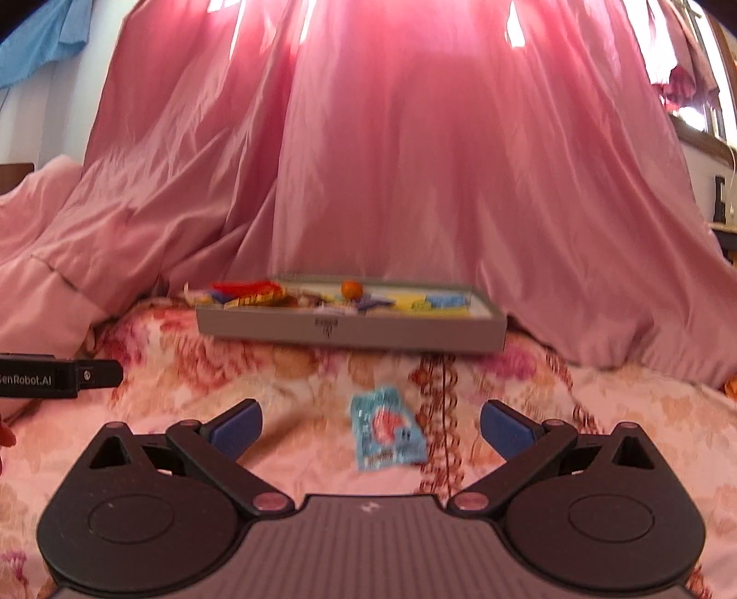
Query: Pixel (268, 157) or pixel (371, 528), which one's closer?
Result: pixel (371, 528)
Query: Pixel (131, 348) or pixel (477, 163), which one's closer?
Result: pixel (131, 348)
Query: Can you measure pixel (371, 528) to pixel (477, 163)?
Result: 64.4 cm
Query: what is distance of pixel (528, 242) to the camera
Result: 56.2 cm
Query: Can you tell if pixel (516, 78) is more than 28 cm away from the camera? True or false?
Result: true
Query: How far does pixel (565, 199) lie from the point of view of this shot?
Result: 49.5 cm
